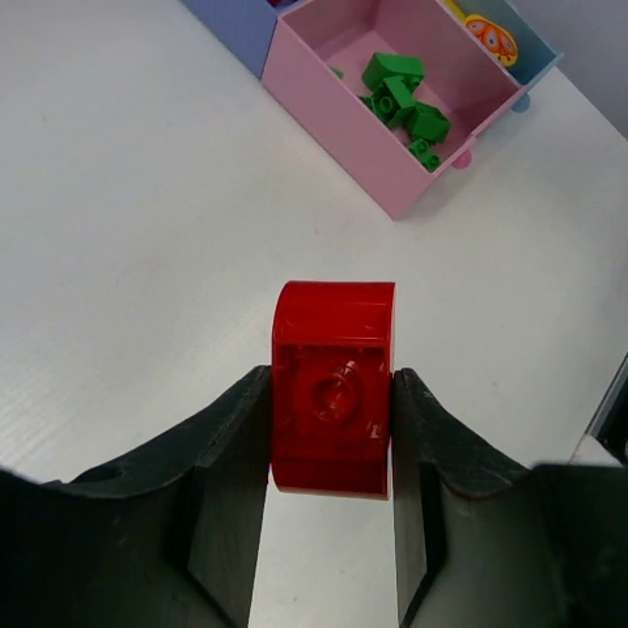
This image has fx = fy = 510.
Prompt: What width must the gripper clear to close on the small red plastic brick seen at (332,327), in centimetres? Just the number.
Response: 3.0

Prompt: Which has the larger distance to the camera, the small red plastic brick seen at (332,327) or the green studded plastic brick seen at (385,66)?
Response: green studded plastic brick

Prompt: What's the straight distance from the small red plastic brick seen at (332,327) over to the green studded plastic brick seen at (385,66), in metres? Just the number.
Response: 0.382

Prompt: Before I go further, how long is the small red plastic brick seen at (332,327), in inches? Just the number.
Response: 2.2

